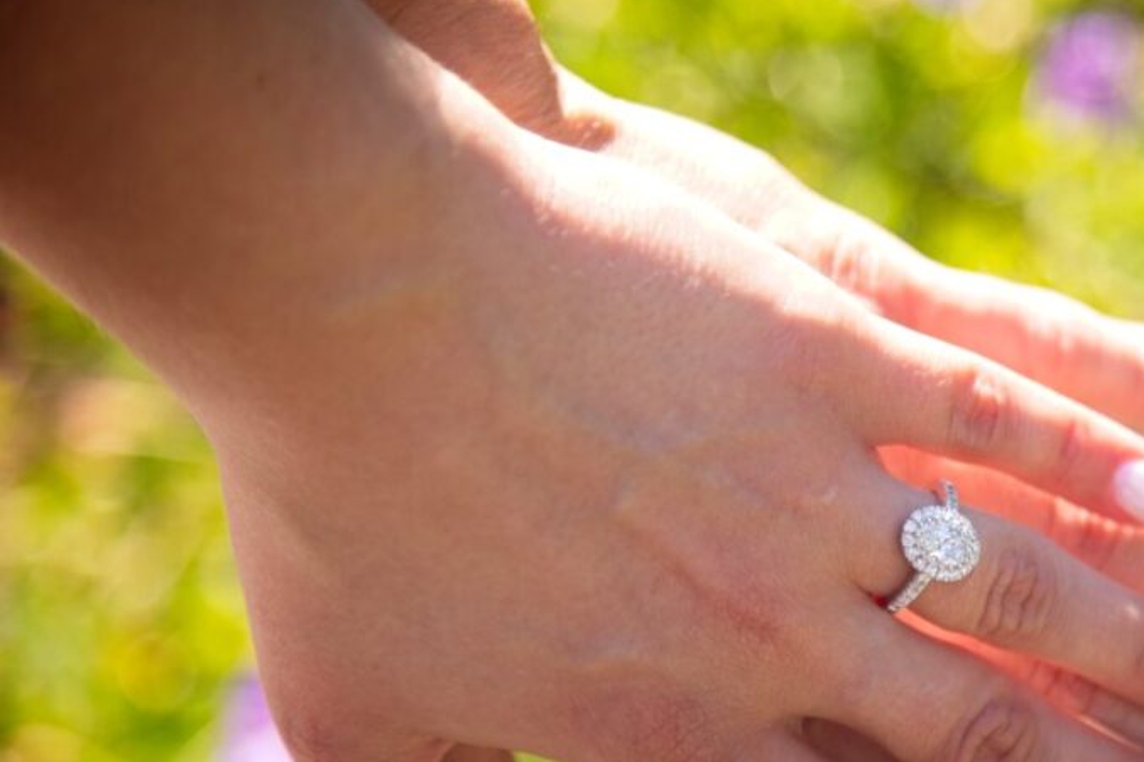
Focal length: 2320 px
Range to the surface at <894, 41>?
50.4 cm
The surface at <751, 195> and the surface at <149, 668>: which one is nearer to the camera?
The surface at <751, 195>
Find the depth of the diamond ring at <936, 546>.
31.6 cm
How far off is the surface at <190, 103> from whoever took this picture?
26.6 cm
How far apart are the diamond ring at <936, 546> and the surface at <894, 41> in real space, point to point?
21.3 cm
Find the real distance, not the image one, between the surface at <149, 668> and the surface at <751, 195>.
18.8 cm
